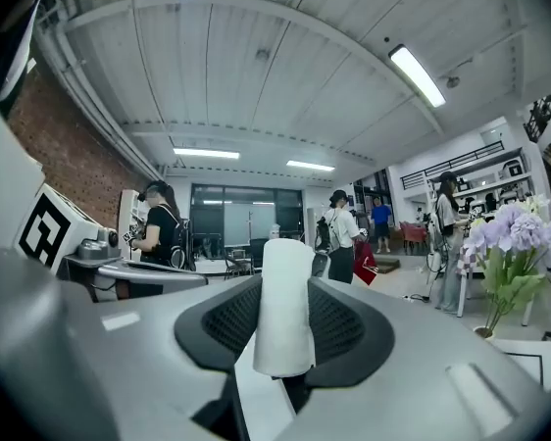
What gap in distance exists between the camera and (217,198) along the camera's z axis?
4.272 meters

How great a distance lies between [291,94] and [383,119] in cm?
169.8

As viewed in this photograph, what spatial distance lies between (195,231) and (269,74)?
4.031m

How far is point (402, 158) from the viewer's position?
2660 mm

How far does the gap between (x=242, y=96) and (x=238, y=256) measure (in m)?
3.572

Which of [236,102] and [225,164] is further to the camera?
[225,164]

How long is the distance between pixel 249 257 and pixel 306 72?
4031mm

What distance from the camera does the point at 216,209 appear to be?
13.879ft

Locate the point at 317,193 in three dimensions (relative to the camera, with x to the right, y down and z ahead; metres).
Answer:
(1.396, -0.901, 4.778)

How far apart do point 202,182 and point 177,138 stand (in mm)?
1737

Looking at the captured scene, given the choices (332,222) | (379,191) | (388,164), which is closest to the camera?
(332,222)

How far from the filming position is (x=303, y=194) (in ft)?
15.705

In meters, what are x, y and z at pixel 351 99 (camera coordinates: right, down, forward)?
(1.077, -1.744, 1.572)

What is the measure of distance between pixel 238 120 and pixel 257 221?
9.530 ft

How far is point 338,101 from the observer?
1647 mm

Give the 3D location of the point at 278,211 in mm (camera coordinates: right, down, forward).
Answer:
(105, -292, 4629)

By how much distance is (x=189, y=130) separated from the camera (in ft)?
6.784

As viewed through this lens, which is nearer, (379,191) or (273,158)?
(273,158)

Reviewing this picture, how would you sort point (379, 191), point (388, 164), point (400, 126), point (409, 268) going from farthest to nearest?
point (379, 191) > point (388, 164) > point (409, 268) > point (400, 126)

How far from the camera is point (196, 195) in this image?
4112 mm

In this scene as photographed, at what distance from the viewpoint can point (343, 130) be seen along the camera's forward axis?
2.318m

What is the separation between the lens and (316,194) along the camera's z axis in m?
4.775
